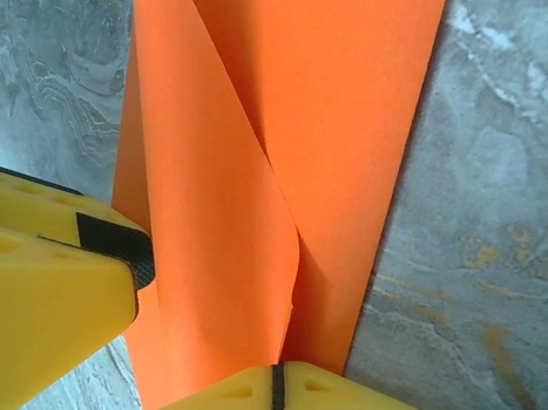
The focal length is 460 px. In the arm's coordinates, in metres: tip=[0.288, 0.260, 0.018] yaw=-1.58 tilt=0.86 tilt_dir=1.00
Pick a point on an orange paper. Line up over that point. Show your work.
Orange paper: pixel (278, 67)
Going straight down, the gripper lands at: (296, 380)
Offset right in the picture: about 0.001 m
Offset up in the picture: about 0.064 m
Picture right, in the arm's axes = (cos(yaw), sin(yaw)) = (cos(-1.58), sin(-1.58)) = (-0.009, -1.000)
Picture up, in the arm's axes = (-sin(yaw), cos(yaw)) = (1.000, -0.009)
Move = offset right * picture right + offset up * picture up = 0.001 * (-0.009, -1.000) + 0.064 * (1.000, -0.009) = (0.064, -0.002) m
Goal = tip + move = (0.288, 0.260) + (0.064, -0.002) = (0.352, 0.258) m
Length of the move = sqrt(0.064^2 + (-0.002)^2) = 0.064 m
Lined up before the move (within 0.02 m)? 0.064 >= 0.02, so no
